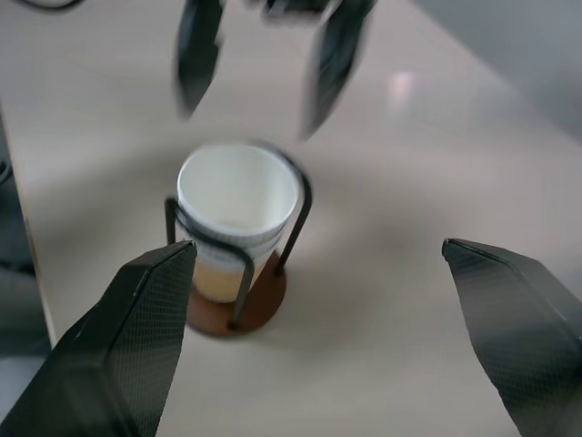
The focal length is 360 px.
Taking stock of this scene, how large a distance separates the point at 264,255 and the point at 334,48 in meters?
0.126

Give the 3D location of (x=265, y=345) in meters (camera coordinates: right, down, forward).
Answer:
(-0.016, 0.099, 0.282)

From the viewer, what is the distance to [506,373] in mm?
75

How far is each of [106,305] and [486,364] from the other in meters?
0.082

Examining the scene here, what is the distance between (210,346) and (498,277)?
0.772ft

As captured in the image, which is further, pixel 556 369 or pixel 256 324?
pixel 256 324

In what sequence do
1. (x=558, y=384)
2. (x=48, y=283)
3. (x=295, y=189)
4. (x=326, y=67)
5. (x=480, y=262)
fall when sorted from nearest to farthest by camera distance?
1. (x=558, y=384)
2. (x=480, y=262)
3. (x=326, y=67)
4. (x=295, y=189)
5. (x=48, y=283)

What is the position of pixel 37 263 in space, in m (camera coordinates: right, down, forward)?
(-0.199, 0.036, 0.285)

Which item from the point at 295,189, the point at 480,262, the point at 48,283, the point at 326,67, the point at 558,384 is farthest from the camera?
the point at 48,283

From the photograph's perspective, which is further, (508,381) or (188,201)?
(188,201)

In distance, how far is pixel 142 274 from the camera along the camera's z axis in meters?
0.072

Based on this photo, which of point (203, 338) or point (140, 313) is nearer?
point (140, 313)

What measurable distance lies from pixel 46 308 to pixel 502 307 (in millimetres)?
303

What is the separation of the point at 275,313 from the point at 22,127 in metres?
0.308

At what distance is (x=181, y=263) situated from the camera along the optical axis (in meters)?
0.090

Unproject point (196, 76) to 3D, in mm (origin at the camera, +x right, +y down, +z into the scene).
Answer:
(-50, -80, 201)

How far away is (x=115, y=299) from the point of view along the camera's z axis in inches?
2.59

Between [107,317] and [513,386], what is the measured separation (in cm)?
8.0

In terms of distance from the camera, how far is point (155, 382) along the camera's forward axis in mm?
72

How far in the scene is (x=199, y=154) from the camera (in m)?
0.214

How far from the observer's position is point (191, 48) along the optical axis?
192 millimetres

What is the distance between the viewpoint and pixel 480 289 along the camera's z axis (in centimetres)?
8.4

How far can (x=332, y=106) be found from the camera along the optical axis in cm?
17.5
